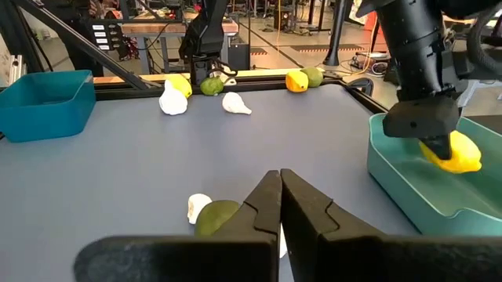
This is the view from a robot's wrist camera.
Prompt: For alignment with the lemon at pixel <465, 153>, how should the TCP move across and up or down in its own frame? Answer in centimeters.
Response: right 24 cm; down 6 cm

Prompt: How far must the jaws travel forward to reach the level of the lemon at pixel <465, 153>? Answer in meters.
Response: 0.18 m

